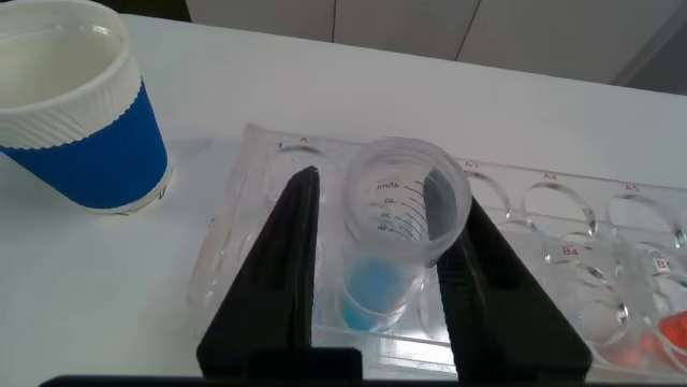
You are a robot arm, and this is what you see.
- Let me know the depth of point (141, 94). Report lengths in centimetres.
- 14.8 cm
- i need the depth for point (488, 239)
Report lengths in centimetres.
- 8.8 cm
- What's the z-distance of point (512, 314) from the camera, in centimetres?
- 7.1 cm
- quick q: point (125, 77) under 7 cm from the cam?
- no
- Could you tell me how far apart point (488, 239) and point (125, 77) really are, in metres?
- 0.141 m
